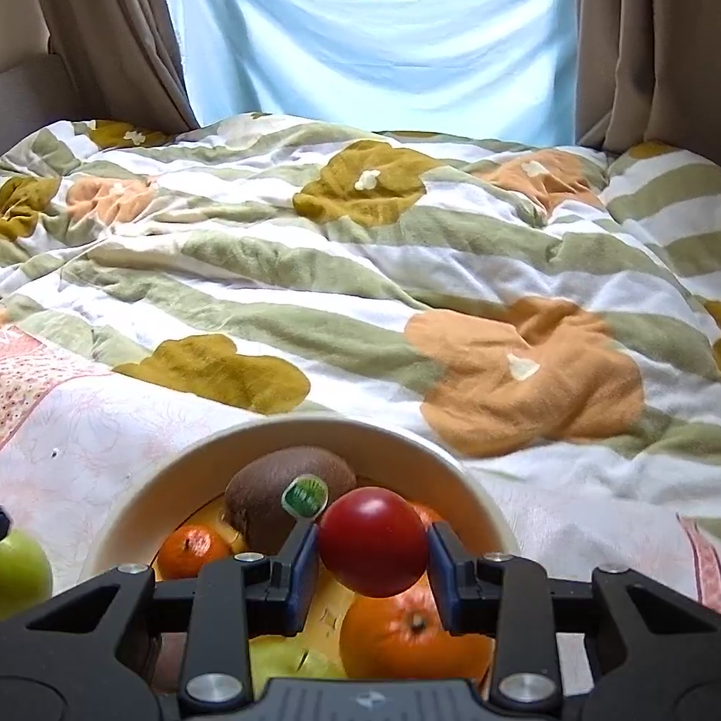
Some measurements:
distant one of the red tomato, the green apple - the green apple
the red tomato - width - 3.0 cm
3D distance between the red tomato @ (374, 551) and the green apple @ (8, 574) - 20.1 cm
